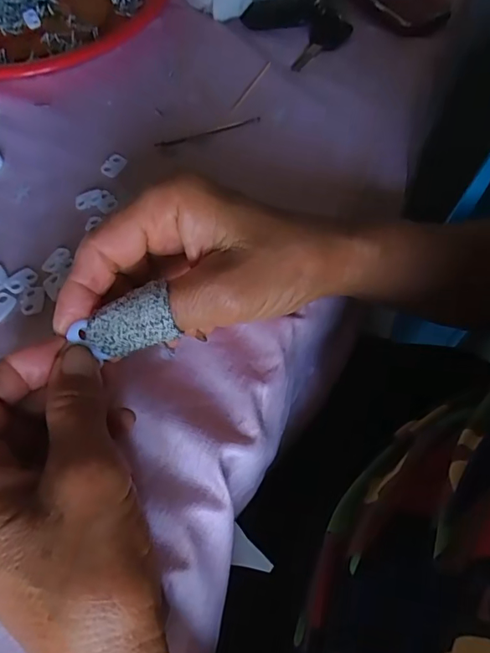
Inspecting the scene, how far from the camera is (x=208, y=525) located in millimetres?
217

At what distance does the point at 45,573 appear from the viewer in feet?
0.48

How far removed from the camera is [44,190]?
1.050 feet

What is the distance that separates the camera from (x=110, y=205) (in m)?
0.31

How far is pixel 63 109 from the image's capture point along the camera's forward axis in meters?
0.36

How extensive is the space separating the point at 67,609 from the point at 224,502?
8.9 centimetres

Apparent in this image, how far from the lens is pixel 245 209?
20.8 cm

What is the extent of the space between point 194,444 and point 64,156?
0.756 feet

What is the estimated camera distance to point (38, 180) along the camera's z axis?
1.062ft

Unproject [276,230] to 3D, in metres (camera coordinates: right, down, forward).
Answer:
(0.013, -0.041, 0.207)

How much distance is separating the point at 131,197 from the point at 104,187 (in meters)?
0.02

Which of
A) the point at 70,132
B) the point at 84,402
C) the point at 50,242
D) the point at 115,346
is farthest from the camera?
the point at 70,132

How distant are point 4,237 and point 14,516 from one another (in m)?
0.20

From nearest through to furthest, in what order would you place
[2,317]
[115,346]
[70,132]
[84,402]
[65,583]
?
[65,583], [84,402], [115,346], [2,317], [70,132]

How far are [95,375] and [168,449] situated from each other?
2.07 inches

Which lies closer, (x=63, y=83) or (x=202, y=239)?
(x=202, y=239)

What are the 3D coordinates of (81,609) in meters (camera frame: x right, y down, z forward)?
(-0.049, 0.084, 0.142)

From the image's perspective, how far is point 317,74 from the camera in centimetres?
37.4

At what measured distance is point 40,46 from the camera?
15.65 inches

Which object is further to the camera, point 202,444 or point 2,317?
point 2,317

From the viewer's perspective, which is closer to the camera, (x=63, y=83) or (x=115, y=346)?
(x=115, y=346)

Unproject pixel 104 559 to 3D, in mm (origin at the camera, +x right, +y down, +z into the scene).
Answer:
(-43, 72, 147)

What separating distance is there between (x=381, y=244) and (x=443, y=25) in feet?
0.99
